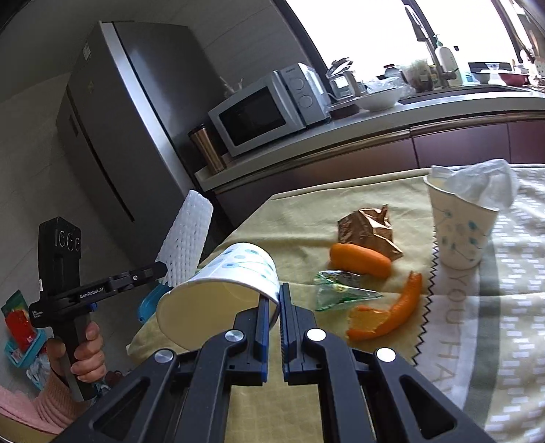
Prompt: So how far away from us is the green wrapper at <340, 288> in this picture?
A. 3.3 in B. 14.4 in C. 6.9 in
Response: C. 6.9 in

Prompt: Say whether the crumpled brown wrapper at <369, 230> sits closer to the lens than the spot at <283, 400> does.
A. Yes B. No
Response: B. No

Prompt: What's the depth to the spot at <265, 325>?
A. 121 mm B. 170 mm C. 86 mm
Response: C. 86 mm

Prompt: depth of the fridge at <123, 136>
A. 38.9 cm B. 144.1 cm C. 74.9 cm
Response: C. 74.9 cm

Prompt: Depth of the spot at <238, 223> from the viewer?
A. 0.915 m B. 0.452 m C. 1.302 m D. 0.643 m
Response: A. 0.915 m

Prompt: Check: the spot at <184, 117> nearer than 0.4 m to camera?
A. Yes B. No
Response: B. No

